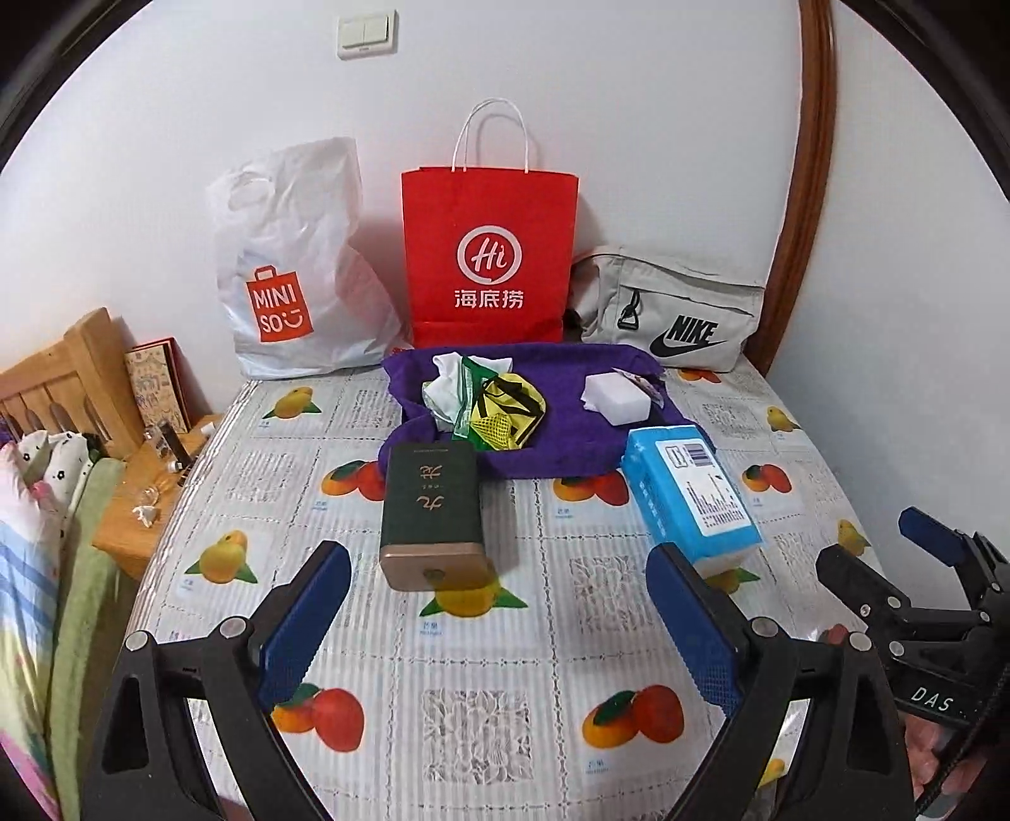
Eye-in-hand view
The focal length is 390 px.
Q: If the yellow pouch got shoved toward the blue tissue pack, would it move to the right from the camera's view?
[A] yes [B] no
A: [A] yes
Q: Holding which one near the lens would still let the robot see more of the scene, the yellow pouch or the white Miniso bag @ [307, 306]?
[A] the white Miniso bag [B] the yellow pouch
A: [B] the yellow pouch
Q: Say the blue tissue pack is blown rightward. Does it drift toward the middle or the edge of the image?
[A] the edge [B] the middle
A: [A] the edge
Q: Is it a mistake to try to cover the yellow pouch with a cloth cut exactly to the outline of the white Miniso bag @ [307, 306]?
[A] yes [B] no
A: [B] no
